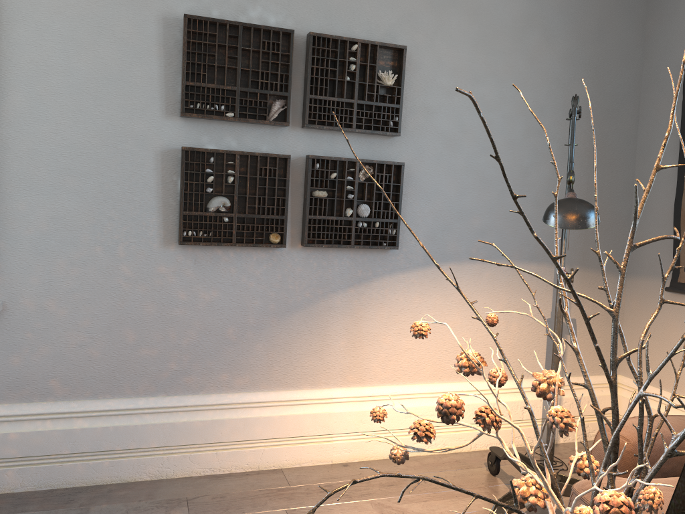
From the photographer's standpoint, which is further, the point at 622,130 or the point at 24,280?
the point at 622,130

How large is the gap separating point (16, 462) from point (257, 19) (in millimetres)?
2118

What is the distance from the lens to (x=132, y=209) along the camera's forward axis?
2.51m

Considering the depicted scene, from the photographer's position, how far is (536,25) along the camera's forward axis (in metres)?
3.05

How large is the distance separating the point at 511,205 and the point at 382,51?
1.03 metres

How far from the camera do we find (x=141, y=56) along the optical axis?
2478 mm

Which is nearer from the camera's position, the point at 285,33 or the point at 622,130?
the point at 285,33

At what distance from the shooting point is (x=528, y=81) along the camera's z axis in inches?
121

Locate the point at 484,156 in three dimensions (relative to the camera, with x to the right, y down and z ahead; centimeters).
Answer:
(72, -49, 301)

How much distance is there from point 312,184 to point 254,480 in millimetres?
1342

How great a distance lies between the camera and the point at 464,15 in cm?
292

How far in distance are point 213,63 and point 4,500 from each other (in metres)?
1.96

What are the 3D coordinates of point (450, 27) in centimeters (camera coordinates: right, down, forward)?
(53, -110, 290)

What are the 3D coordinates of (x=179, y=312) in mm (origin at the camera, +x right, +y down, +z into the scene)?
(-714, 262, 2602)

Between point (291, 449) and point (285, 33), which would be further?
point (291, 449)

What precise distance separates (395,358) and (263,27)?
1655 millimetres

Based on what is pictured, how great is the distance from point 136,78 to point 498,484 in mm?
2379

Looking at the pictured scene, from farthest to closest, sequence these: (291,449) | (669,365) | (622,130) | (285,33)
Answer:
(622,130) → (669,365) → (291,449) → (285,33)

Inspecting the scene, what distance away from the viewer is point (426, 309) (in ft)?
9.76

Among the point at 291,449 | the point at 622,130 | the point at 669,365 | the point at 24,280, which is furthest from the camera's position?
the point at 622,130

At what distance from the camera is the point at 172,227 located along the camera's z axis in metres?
2.57

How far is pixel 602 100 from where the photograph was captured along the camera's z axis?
3.21 metres

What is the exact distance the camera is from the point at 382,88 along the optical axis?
9.18 feet
